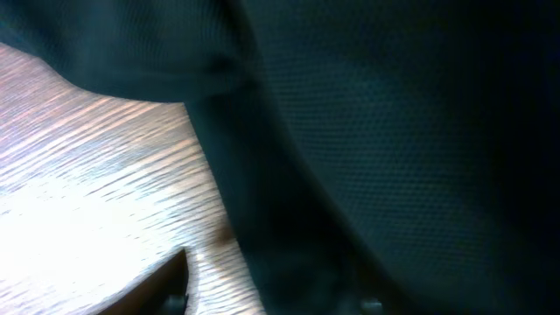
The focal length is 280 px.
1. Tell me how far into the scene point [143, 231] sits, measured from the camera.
108 millimeters.
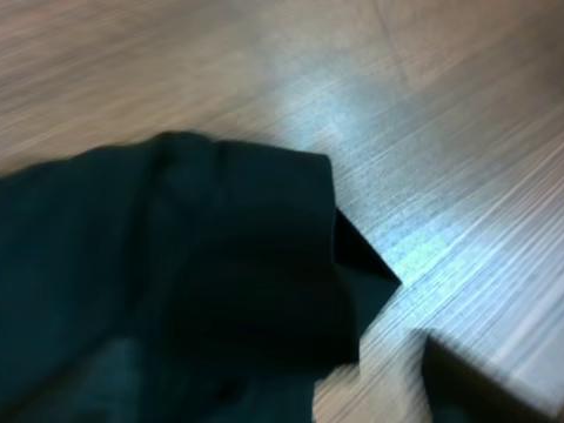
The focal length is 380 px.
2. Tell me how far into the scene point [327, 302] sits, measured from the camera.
223 millimeters.
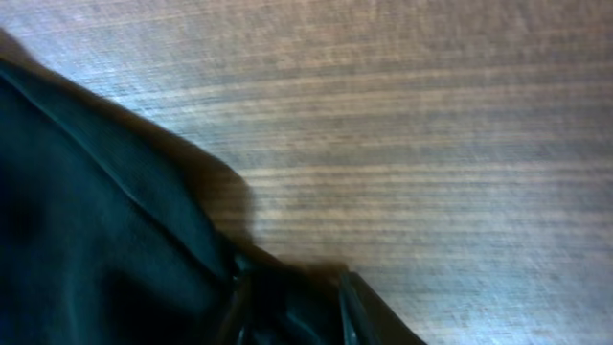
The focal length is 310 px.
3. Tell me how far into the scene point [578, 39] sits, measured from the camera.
87 millimeters.
